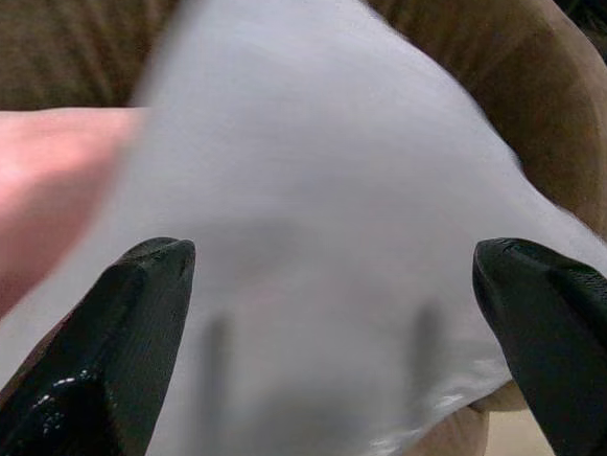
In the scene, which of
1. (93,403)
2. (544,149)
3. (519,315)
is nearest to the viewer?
(93,403)

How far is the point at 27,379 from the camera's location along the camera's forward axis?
59mm

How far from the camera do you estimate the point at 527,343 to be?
3.38 inches

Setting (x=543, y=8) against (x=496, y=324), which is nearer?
(x=496, y=324)

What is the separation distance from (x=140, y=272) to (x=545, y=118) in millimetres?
463

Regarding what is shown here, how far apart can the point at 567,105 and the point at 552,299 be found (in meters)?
0.438

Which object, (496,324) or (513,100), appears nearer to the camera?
(496,324)

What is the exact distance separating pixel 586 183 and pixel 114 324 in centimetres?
44.1

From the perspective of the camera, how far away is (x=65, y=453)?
0.190 feet

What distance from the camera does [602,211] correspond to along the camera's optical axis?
0.382 meters

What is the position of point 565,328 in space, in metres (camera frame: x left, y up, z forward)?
(-0.044, -0.017, 0.072)

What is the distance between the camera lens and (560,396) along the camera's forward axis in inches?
3.08

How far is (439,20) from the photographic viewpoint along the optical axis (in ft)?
1.571

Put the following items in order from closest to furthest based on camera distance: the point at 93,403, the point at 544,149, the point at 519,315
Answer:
the point at 93,403 < the point at 519,315 < the point at 544,149

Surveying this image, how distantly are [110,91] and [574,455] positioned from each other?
0.568 m

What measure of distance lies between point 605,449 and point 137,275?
3.19 inches

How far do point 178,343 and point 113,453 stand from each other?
0.034 meters

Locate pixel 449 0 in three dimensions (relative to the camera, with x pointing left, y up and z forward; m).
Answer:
(-0.165, 0.257, 0.475)

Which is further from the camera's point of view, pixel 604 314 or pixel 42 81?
pixel 42 81

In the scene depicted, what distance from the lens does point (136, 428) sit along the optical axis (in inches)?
2.85

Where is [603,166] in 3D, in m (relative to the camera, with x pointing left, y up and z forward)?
(-0.280, 0.057, 0.396)

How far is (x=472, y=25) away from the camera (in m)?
0.472

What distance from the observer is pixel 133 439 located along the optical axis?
0.072 meters
